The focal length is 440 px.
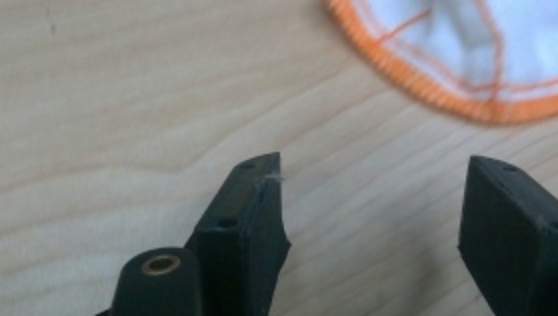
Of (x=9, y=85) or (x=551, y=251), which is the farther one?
(x=9, y=85)

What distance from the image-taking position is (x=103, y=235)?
0.404 feet

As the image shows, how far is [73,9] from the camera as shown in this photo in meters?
0.167

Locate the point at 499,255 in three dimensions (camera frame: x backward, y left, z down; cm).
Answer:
(-7.8, -4.2, 1.9)

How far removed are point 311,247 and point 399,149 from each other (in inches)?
1.59

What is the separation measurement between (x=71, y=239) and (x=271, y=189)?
0.064 m

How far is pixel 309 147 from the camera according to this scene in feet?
0.431

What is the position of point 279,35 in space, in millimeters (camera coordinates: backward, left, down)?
(-155, -1, -43)

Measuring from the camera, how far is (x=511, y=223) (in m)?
0.074

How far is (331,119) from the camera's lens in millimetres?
135

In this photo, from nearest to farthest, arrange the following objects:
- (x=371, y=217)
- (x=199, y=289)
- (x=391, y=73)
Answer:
(x=199, y=289), (x=371, y=217), (x=391, y=73)

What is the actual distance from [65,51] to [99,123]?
0.034 m

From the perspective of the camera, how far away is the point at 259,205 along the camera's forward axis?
82 millimetres

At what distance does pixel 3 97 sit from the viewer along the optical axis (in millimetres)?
149

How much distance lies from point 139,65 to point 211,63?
24 mm

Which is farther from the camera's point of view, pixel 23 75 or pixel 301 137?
pixel 23 75

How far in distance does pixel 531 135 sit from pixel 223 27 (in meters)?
0.109

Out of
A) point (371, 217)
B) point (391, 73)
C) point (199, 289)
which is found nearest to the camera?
point (199, 289)

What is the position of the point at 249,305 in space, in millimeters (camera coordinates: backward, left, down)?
(-74, 5, 25)

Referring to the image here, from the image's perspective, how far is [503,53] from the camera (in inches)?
5.07

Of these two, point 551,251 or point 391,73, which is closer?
point 551,251

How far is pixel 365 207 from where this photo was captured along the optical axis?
0.395ft

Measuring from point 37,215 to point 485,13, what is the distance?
14.3 cm
